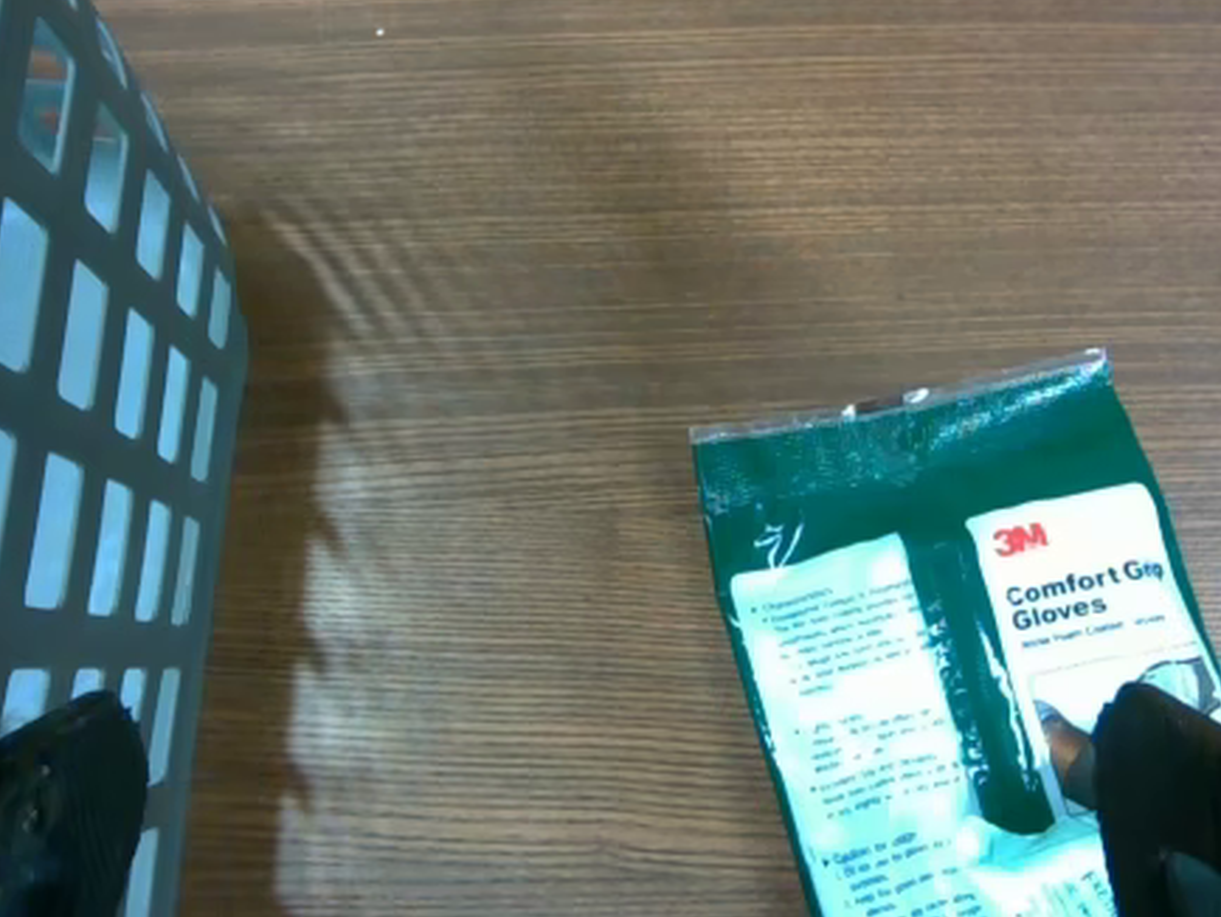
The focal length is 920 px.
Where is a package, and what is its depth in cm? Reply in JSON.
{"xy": [952, 575], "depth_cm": 26.0}
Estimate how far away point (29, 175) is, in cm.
15.2
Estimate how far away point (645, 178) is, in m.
0.311
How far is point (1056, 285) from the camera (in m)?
0.300
